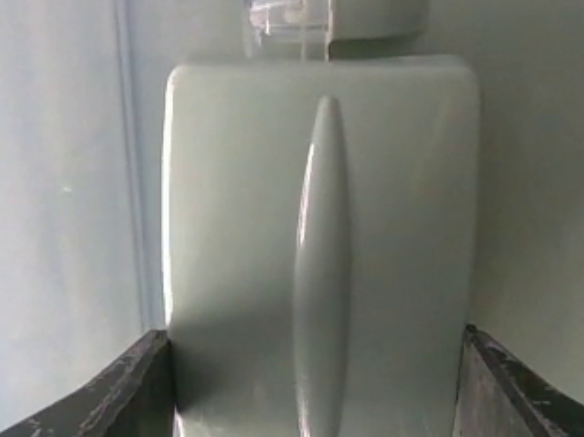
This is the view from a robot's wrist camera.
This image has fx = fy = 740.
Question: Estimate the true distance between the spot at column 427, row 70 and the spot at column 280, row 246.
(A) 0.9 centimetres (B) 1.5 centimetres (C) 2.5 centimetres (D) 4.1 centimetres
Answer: (D) 4.1 centimetres

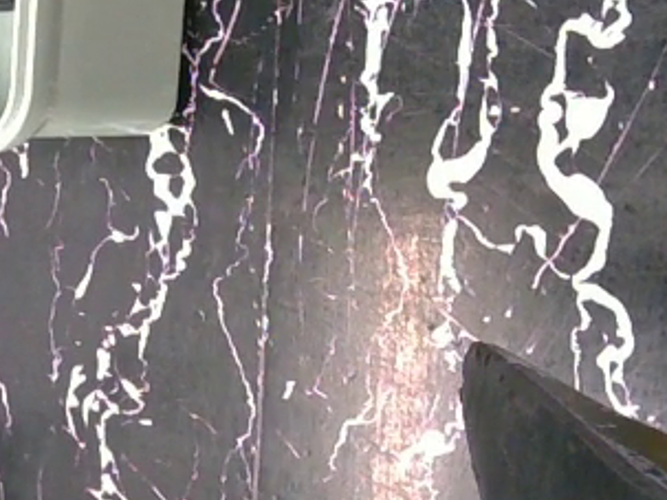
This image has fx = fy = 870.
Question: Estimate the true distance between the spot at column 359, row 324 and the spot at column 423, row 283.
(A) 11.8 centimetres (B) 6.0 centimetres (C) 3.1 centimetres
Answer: (C) 3.1 centimetres

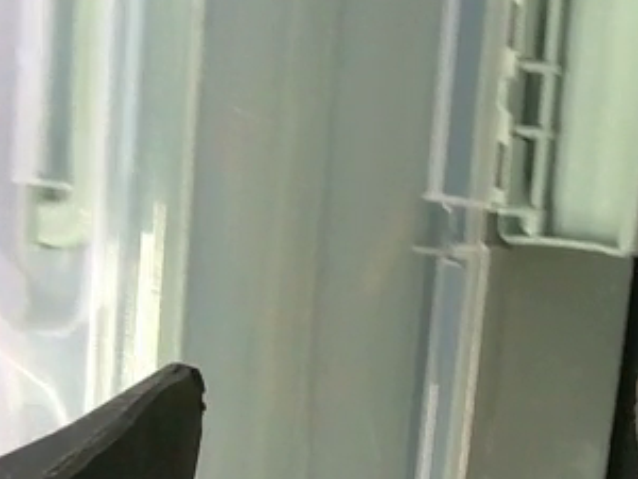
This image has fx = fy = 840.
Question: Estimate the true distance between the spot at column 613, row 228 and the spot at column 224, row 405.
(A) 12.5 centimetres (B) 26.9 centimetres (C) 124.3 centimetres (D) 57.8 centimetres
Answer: (A) 12.5 centimetres

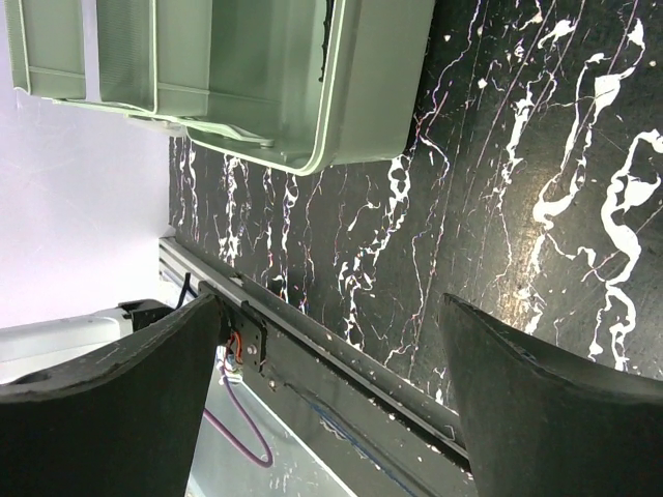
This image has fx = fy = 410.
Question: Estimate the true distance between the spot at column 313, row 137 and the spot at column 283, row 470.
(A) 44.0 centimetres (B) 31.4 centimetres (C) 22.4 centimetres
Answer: (A) 44.0 centimetres

